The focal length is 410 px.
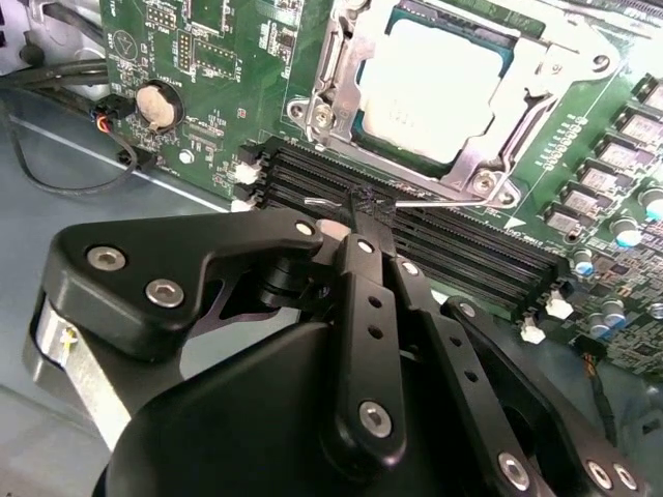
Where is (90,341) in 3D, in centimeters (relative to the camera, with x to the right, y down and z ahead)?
(-3.9, 1.5, 6.6)

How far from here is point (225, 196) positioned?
0.715 ft

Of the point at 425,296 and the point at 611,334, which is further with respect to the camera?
the point at 611,334

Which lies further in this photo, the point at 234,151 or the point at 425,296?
the point at 234,151

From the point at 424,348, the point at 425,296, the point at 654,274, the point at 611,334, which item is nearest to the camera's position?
the point at 424,348

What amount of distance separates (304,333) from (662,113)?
13.5 centimetres

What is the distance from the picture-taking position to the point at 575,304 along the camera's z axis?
0.550ft

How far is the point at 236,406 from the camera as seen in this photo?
0.062 m

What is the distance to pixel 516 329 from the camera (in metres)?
0.202

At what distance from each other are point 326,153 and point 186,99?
0.071 m

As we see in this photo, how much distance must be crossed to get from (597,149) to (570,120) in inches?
0.56

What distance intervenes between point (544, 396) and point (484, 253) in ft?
0.329

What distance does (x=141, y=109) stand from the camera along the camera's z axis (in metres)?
0.194

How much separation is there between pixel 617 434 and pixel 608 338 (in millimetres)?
43

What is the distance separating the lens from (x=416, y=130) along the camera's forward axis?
0.155 meters

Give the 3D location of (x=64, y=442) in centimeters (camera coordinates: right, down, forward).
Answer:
(-8.2, 6.1, 12.5)

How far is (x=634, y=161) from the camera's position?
0.465ft

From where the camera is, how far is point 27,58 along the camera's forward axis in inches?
8.54

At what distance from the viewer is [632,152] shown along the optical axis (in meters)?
0.137

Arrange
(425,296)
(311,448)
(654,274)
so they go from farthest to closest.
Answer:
(654,274) > (425,296) > (311,448)

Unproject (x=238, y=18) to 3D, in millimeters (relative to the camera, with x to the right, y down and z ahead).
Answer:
(-35, -89, 158)

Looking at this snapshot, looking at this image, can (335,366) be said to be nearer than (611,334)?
Yes

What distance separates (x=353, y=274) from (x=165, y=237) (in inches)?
1.70
